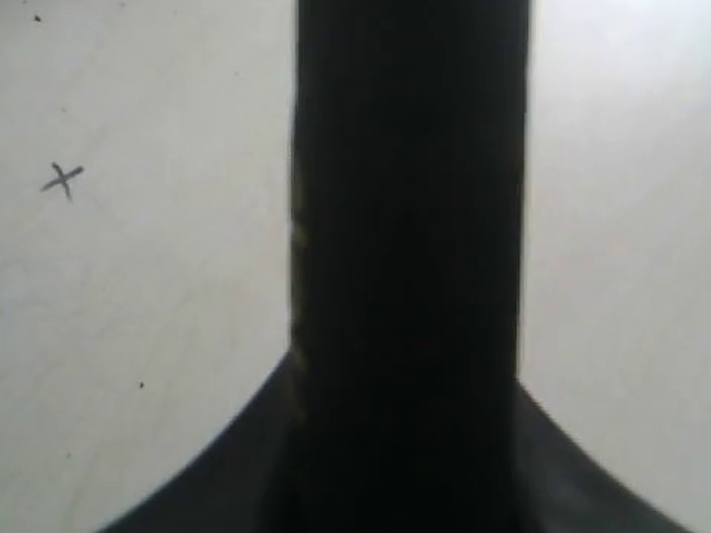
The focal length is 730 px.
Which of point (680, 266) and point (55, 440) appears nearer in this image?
point (55, 440)

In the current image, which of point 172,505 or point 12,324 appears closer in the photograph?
point 172,505

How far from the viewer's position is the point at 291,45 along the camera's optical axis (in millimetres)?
206

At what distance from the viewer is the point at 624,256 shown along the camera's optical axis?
22.5 cm

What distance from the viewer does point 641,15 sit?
252 mm

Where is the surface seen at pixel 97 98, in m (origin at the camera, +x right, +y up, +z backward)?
(-0.065, 0.042, -0.186)

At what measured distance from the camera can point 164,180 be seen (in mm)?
186

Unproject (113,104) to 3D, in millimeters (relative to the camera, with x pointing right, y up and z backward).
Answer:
(-61, 41, -187)

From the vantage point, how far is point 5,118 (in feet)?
0.58

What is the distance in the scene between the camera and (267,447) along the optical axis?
0.08m

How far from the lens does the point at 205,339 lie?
18.1 cm

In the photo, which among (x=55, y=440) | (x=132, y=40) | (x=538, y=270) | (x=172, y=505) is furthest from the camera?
(x=538, y=270)

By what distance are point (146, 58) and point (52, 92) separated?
25 millimetres

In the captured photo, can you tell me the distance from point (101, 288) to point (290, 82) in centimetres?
7.5

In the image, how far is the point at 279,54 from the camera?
204 mm

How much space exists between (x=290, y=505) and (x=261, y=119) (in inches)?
5.53

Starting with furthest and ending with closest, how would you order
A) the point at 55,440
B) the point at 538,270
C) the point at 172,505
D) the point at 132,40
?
1. the point at 538,270
2. the point at 132,40
3. the point at 55,440
4. the point at 172,505

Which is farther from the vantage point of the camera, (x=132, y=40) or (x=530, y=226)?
(x=530, y=226)

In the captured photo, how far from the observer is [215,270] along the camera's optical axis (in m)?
0.18

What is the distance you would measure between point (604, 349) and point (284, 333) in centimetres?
9.5

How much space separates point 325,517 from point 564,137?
0.18m

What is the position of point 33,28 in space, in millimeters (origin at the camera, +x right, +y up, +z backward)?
(-81, 60, -185)

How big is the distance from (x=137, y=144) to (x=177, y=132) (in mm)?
10
